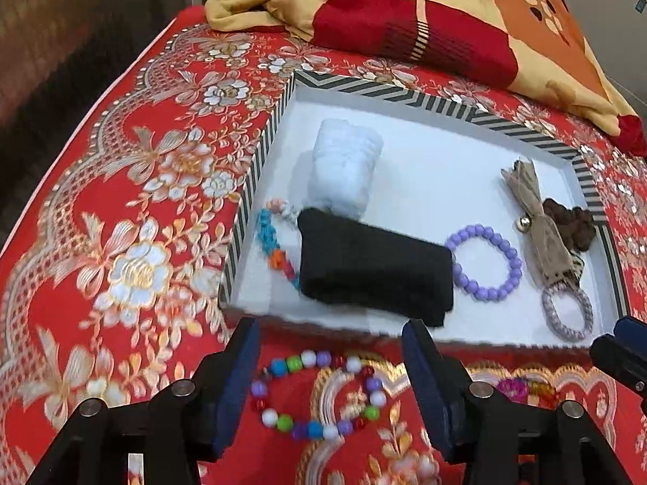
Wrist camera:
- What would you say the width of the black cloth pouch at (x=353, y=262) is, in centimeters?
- 4.8 centimeters
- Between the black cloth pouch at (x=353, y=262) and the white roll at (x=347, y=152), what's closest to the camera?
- the black cloth pouch
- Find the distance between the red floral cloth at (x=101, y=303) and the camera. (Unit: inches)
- 7.5 inches
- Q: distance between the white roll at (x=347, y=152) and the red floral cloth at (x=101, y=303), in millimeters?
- 205 millimeters
